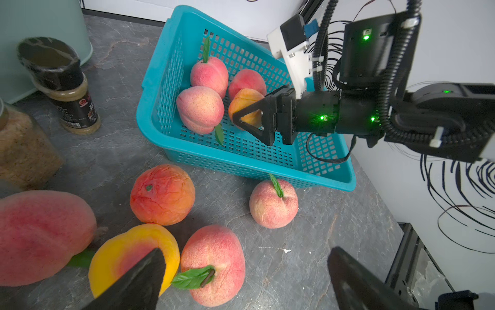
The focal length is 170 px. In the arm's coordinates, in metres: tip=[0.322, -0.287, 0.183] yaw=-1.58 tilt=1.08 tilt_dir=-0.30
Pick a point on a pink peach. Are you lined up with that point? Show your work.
Pink peach: at (214, 262)
Spot straight below the gripper: (193, 261)
Offset right in the picture ≈ 0.021 m
Offset up in the picture ≈ -0.001 m
Picture right, in the arm's axes = (cos(yaw), sin(yaw)) = (cos(-1.58), sin(-1.58)) = (-0.009, -1.000)
Picture up, in the arm's axes = (-sin(yaw), cos(yaw)) = (1.000, -0.009)
Move = offset right × picture right + offset up × picture up = 0.021 × (-0.009, -1.000) + (-0.001) × (1.000, -0.009) = (-0.001, -0.021) m
Goal = tip + move = (0.322, -0.287) + (-0.001, -0.021) = (0.321, -0.308) m
Distance to move = √((-0.001)² + (-0.021)²) = 0.021 m
Lined up (within 0.02 m)? 0.021 ≥ 0.02, so no
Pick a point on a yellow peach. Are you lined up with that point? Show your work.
Yellow peach: at (134, 249)
Spot straight below the gripper: (193, 261)
Offset right in the picture ≈ -0.058 m
Offset up in the picture ≈ 0.008 m
Picture right, in the arm's axes = (cos(yaw), sin(yaw)) = (cos(-1.58), sin(-1.58)) = (-0.009, -1.000)
Picture up, in the arm's axes = (-sin(yaw), cos(yaw)) = (1.000, -0.009)
Move = offset right × picture right + offset up × picture up = -0.058 × (-0.009, -1.000) + 0.008 × (1.000, -0.009) = (0.009, 0.058) m
Goal = tip + move = (0.322, -0.287) + (0.009, 0.058) = (0.331, -0.229) m
Distance to move = √(0.009² + 0.058²) = 0.059 m
Lined up (within 0.02 m)? 0.059 ≥ 0.02, so no
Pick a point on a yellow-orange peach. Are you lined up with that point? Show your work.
Yellow-orange peach: at (245, 103)
Spot straight below the gripper: (193, 261)
Offset right in the picture ≈ 0.045 m
Offset up in the picture ≈ 0.210 m
Picture right, in the arm's axes = (cos(yaw), sin(yaw)) = (cos(-1.58), sin(-1.58)) = (-0.009, -1.000)
Picture up, in the arm's axes = (-sin(yaw), cos(yaw)) = (1.000, -0.009)
Move = offset right × picture right + offset up × picture up = 0.045 × (-0.009, -1.000) + 0.210 × (1.000, -0.009) = (0.210, -0.047) m
Goal = tip + move = (0.322, -0.287) + (0.210, -0.047) = (0.532, -0.334) m
Distance to move = √(0.210² + (-0.047)²) = 0.215 m
Lined up (within 0.02 m)? 0.215 ≥ 0.02, so no
